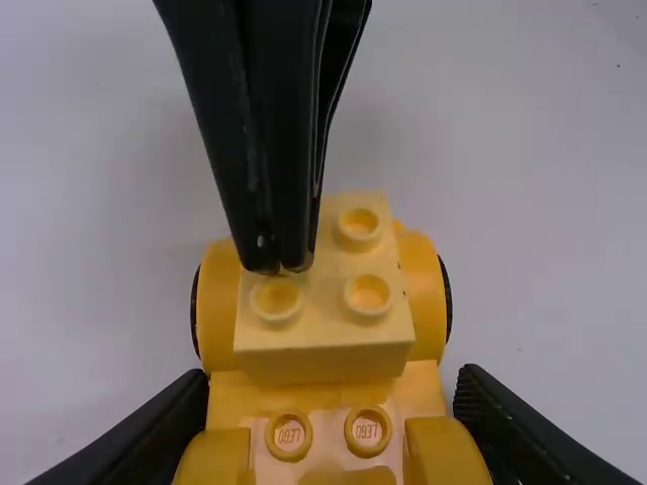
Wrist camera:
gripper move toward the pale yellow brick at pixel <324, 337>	0.2 cm left, 2.9 cm up, 1.6 cm back
